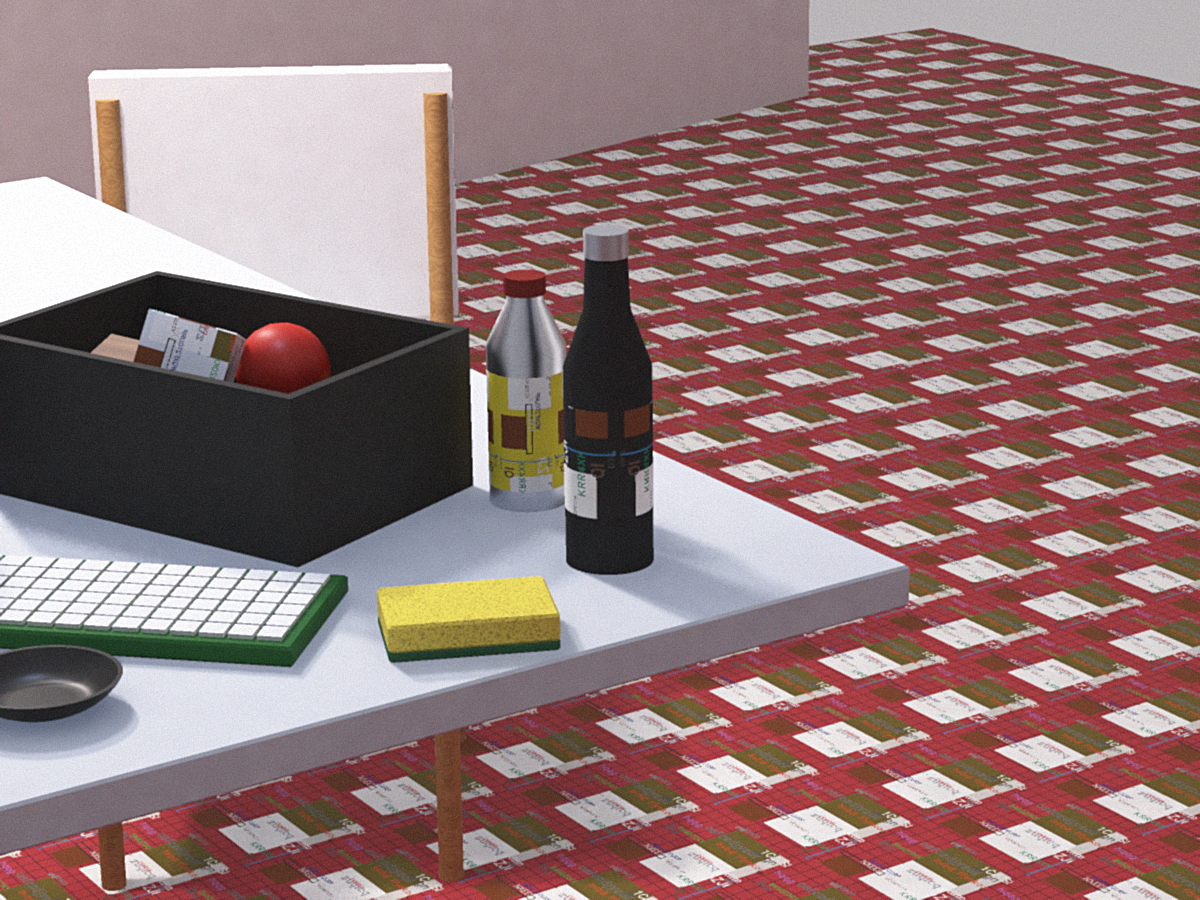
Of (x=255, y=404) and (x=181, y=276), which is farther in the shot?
(x=181, y=276)

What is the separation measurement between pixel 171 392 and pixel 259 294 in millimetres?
209

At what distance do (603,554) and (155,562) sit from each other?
1.012ft

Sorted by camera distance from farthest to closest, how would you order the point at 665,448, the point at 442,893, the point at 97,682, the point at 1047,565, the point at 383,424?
1. the point at 665,448
2. the point at 1047,565
3. the point at 442,893
4. the point at 383,424
5. the point at 97,682

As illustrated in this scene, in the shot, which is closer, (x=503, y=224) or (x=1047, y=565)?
(x=1047, y=565)

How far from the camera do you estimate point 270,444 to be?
6.657 ft

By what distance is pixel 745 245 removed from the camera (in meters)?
6.052

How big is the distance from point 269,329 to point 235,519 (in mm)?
165

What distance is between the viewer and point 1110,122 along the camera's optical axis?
708.9 centimetres

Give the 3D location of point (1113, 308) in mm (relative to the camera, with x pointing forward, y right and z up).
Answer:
(5583, 951, 262)

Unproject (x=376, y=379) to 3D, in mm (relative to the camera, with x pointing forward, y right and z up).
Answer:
(2083, -154, 49)

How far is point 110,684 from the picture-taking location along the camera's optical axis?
1.806 meters

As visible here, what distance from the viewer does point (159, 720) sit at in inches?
71.01

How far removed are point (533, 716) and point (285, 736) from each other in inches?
80.90

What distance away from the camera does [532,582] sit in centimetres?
194.5

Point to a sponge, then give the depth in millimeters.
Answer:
(468, 619), 1886 millimeters

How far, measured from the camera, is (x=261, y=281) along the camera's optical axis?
9.008 ft

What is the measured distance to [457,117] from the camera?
654.2 cm
